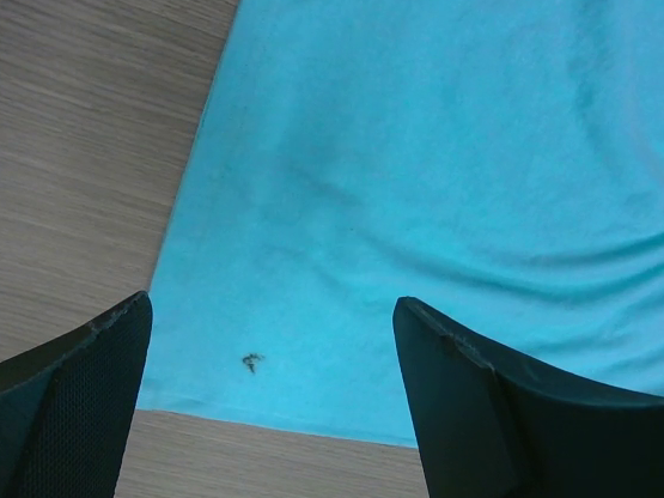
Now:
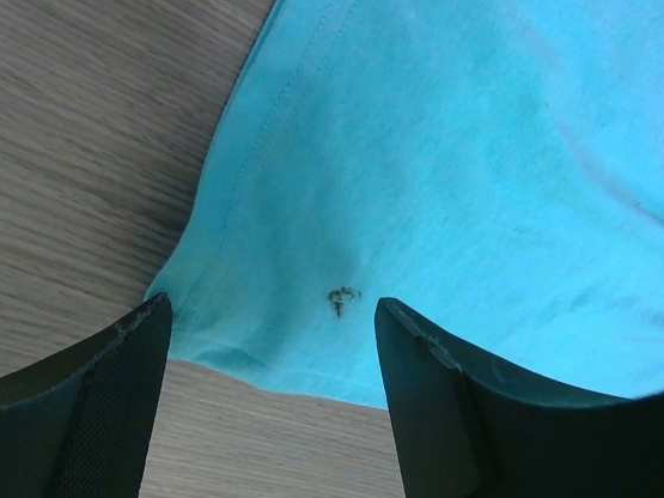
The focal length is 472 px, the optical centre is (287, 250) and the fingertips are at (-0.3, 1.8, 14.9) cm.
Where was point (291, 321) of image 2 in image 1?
[216, 374]
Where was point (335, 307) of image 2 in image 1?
[249, 366]
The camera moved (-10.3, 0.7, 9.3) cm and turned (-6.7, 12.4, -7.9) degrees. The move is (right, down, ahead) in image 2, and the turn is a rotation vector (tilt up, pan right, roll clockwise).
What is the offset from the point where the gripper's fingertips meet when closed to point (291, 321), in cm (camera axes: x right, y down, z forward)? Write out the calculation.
Same point in image 1: (216, 374)
Lens distortion: small
Without the rotation = (216, 374) rotated by (6.7, -12.4, 7.9) degrees = (96, 304)
Shift in x = 96 - 291 = -195 px
Pixels from centre = 96 - 287 = -191 px
Depth = (focal length * move right - pixels from centre * move ahead) / shift = (472 * (-10.3) - (-191) * 9.3) / (-195) = (-4861.6 - (-1776.3)) / (-195) = -3085.3 / (-195) = 15.8 cm
Right of the camera = (x - centre x) * depth / focal length = (291 - 287) * 15.8 / 472 = 0.1 cm
Down from the camera = (y - centre y) * depth / focal length = (321 - 250) * 15.8 / 472 = 2.4 cm
Offset = (right, down, depth) - fingertips = (0.1, 2.4, 15.8) - (-0.3, 1.8, 14.9) = (0.4, 0.6, 0.9) cm
Is that point where the fingertips would close? maybe
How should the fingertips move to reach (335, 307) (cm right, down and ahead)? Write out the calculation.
Same point in image 1: (249, 366)
Lens distortion: small
Without the rotation = (249, 366) rotated by (6.7, -12.4, 7.9) degrees = (132, 299)
Shift in x = 132 - 335 = -203 px
Pixels from centre = 132 - 287 = -155 px
Depth = (focal length * move right - pixels from centre * move ahead) / shift = (472 * (-10.3) - (-155) * 9.3) / (-203) = (-4861.6 - (-1441.5)) / (-203) = -3420.1 / (-203) = 16.8 cm
Right of the camera = (x - centre x) * depth / focal length = (335 - 287) * 16.8 / 472 = 1.7 cm
Down from the camera = (y - centre y) * depth / focal length = (307 - 250) * 16.8 / 472 = 2.0 cm
Offset = (right, down, depth) - fingertips = (1.7, 2.0, 16.8) - (-0.3, 1.8, 14.9) = (2.0, 0.2, 1.9) cm
Is that point where the fingertips would close? maybe
